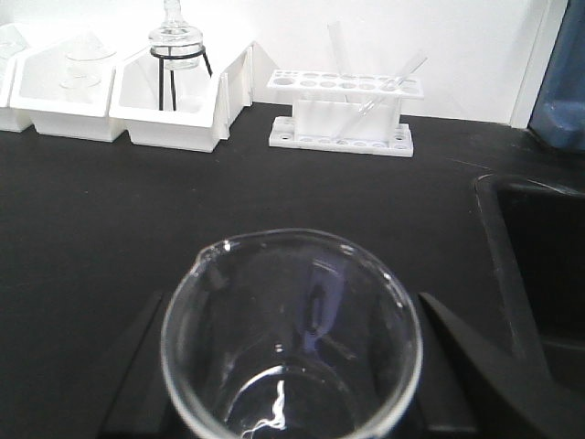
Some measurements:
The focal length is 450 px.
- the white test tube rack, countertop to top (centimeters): 9.8
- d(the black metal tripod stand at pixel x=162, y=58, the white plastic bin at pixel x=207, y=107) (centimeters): 9.9
